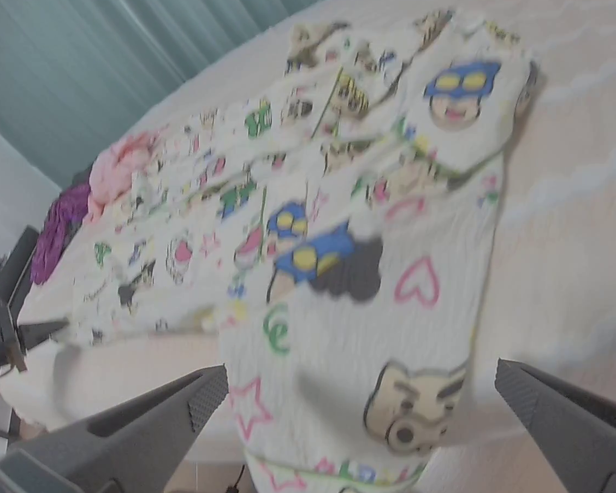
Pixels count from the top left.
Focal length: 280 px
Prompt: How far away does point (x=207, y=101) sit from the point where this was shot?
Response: 62.6 centimetres.

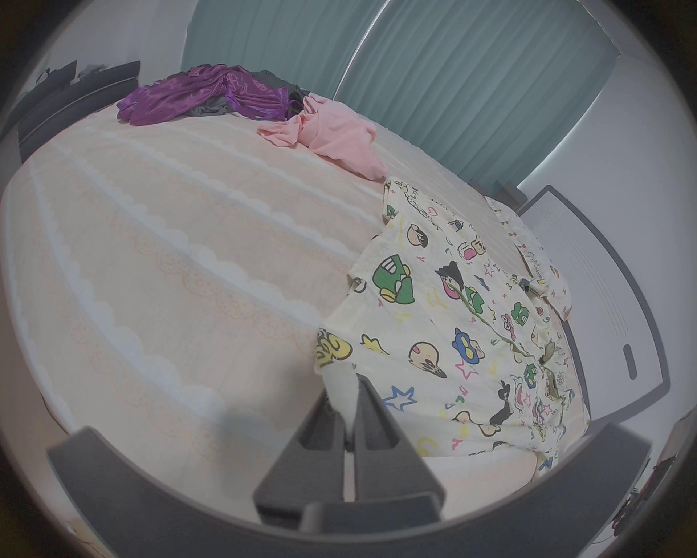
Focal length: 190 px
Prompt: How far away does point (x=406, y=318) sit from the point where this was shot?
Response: 14.9 centimetres.

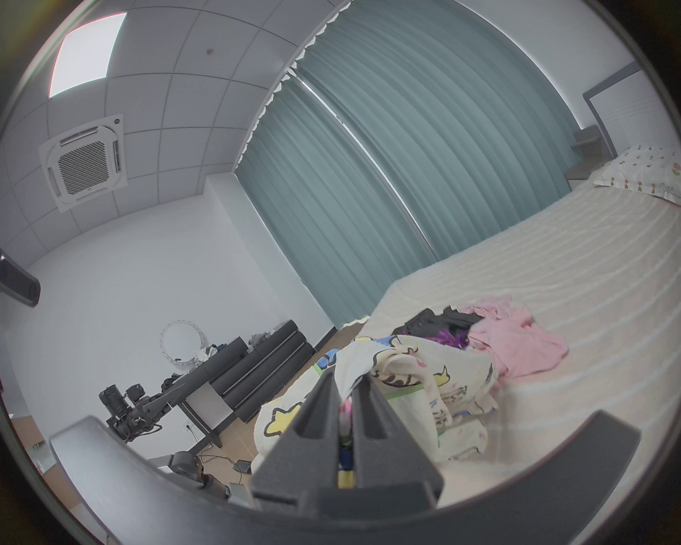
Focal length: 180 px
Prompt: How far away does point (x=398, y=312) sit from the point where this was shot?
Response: 93.2 centimetres.

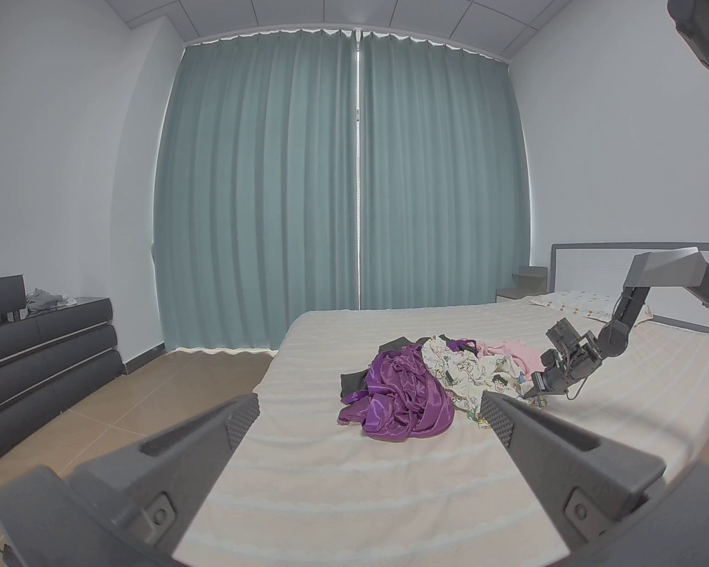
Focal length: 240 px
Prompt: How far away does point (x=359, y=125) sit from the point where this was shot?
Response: 163.5 centimetres.

